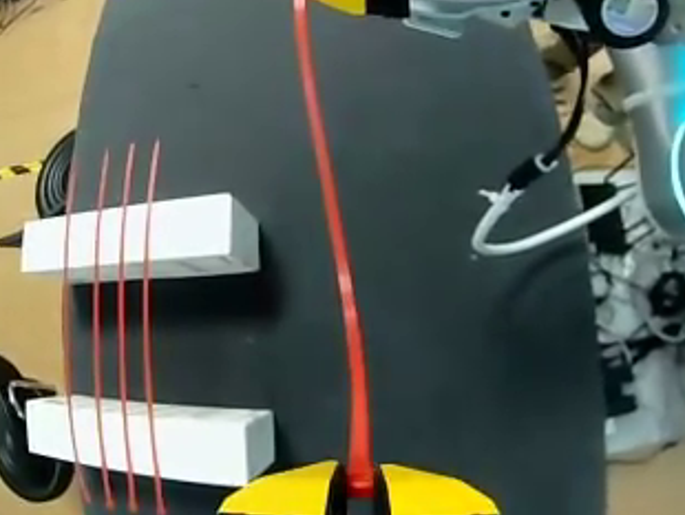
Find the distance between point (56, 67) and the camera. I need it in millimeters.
Estimated at 1620 mm.
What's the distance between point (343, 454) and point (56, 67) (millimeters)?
Just about 1966 mm.
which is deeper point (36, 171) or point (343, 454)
Point (36, 171) is deeper.
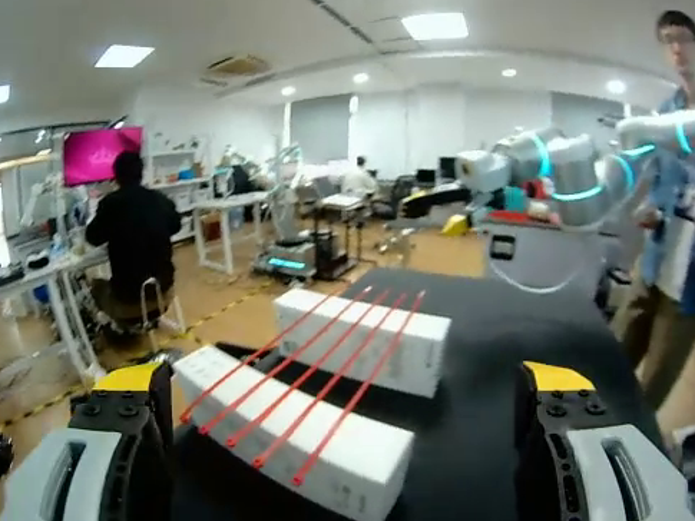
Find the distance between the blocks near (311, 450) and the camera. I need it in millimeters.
Estimated at 218 mm.
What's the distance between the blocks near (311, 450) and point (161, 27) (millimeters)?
Just about 3432 mm.
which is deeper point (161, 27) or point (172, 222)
Point (161, 27) is deeper.
